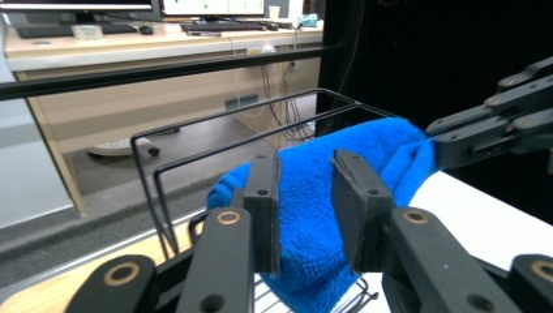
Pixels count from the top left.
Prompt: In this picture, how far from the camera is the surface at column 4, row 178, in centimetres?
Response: Somewhere near 107.2cm.

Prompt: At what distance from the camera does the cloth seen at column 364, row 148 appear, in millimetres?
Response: Its depth is about 193mm.

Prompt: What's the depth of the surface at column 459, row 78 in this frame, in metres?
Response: Estimated at 1.237m.

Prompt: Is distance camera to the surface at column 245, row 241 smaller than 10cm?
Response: yep

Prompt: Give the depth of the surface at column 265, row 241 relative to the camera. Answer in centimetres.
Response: It's about 7.9cm away.

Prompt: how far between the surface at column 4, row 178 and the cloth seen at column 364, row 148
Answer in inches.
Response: Roughly 55.4in in a straight line.

